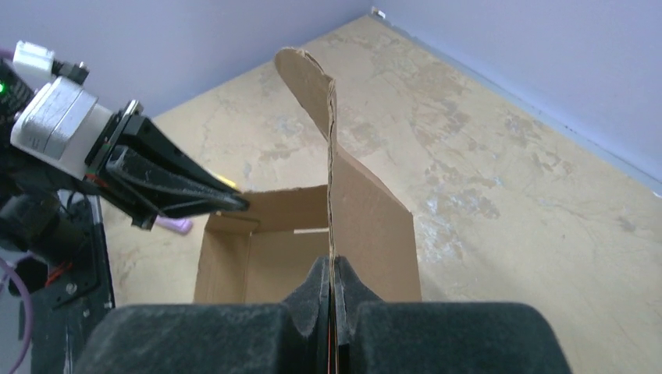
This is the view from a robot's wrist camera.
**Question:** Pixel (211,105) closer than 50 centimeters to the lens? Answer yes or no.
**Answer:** no

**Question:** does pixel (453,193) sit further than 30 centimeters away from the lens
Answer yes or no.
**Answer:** yes

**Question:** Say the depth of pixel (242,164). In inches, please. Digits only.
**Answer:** 23.9

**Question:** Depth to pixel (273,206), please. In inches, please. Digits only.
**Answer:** 13.9

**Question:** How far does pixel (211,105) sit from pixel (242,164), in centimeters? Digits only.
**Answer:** 21.1

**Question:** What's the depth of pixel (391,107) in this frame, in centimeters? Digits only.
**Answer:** 62.6

